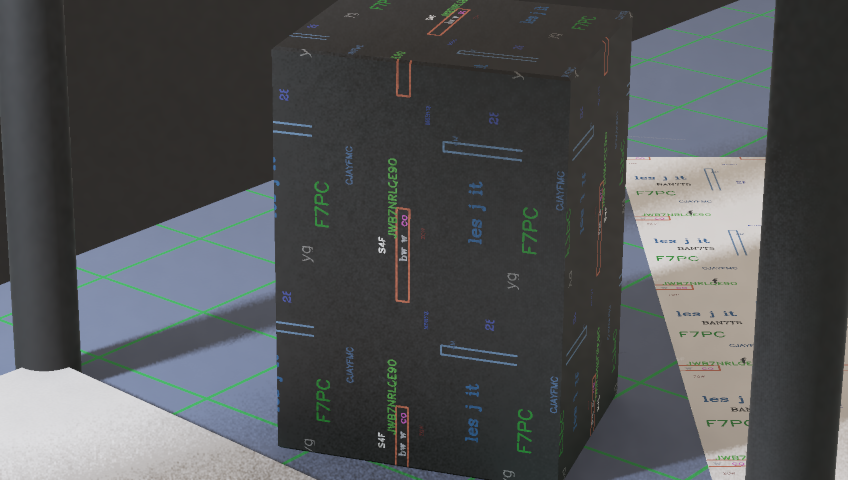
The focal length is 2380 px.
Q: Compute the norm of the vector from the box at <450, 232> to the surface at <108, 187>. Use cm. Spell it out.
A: two hundred sixty centimetres
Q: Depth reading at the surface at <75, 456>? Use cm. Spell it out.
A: sixty-seven centimetres
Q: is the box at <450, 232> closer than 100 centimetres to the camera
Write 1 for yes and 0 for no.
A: 1
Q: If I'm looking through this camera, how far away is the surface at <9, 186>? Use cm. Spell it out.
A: seventy-one centimetres
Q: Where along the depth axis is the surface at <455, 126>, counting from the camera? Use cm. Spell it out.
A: sixty-four centimetres
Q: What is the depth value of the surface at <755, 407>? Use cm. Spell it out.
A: fifty-three centimetres
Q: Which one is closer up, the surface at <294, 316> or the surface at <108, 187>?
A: the surface at <294, 316>
